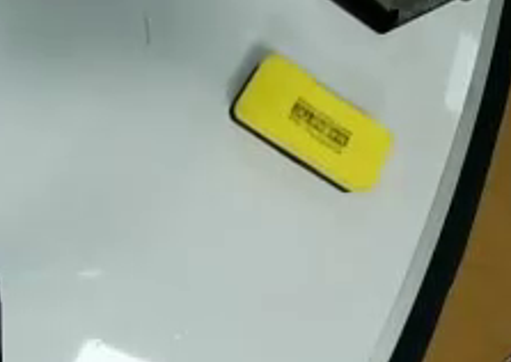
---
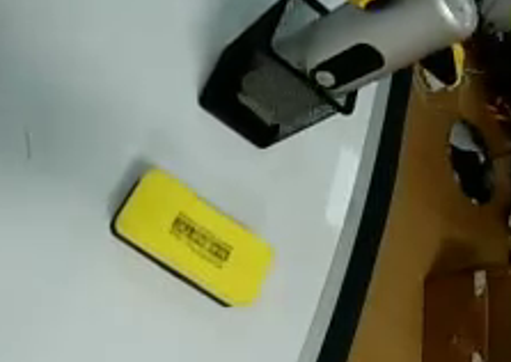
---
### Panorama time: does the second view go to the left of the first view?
no

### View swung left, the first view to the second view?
no

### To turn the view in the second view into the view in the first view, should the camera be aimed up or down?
down

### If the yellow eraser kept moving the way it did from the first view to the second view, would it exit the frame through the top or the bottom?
the bottom

